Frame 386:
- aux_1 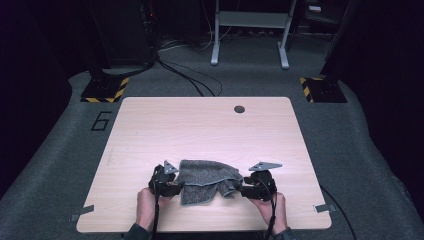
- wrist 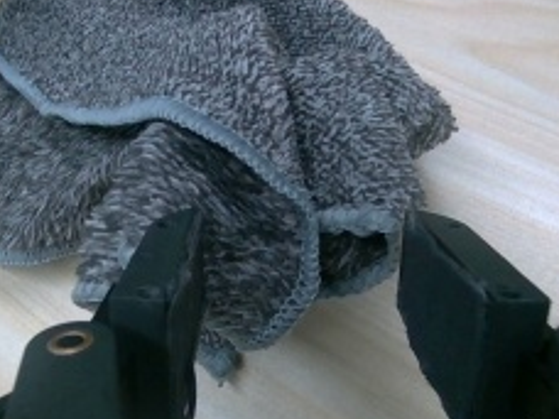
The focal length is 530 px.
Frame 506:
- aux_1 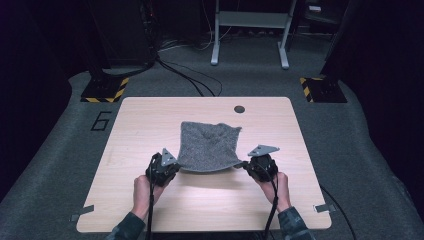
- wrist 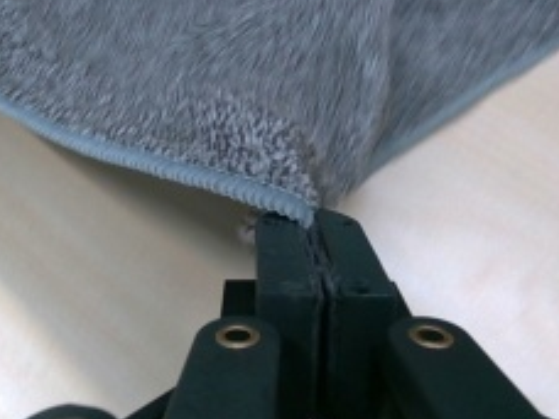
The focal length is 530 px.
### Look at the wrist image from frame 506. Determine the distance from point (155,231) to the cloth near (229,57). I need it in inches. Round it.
3 inches

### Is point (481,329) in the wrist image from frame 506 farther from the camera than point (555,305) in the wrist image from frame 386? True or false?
True

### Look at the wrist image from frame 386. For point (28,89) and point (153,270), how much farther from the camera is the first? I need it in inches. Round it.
5 inches

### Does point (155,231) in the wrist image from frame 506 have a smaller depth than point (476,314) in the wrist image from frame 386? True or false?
False

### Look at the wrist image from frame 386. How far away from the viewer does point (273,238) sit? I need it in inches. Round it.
5 inches

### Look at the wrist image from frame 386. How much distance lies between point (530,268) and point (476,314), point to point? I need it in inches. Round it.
4 inches

